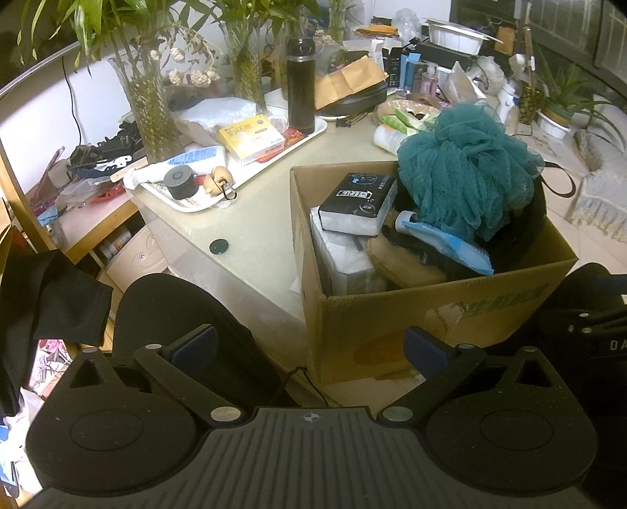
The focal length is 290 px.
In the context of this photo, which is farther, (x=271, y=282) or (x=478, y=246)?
(x=271, y=282)

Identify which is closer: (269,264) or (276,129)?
(269,264)

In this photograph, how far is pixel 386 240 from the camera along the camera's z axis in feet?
0.743

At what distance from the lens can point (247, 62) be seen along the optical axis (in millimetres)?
553

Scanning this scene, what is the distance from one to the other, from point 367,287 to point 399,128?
0.560 m

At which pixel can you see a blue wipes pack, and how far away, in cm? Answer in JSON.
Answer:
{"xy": [447, 243], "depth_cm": 19.8}

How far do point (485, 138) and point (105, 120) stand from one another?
1.121 metres

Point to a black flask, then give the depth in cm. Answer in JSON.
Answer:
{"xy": [300, 86], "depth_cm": 55.6}

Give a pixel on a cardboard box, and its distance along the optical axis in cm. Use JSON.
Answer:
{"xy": [392, 325], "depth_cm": 20.4}

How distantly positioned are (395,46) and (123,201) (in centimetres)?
95.4

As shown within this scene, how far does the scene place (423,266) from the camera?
0.214 meters

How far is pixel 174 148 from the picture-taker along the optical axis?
0.544 m

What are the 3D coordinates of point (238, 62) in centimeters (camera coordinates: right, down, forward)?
(-17.0, -46.4, 54.8)

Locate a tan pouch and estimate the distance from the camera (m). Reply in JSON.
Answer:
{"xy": [403, 262], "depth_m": 0.219}

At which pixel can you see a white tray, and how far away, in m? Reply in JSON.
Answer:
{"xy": [250, 172], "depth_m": 0.548}

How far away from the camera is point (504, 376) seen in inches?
2.60

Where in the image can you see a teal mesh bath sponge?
[463,168]

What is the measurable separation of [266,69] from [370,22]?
79.1 cm

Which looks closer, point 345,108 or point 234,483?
point 234,483

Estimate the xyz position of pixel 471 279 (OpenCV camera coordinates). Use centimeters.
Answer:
(11.2, 1.3, 18.2)

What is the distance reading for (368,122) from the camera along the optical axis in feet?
2.265

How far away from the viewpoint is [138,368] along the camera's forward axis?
0.077 metres

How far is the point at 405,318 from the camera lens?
0.201 meters
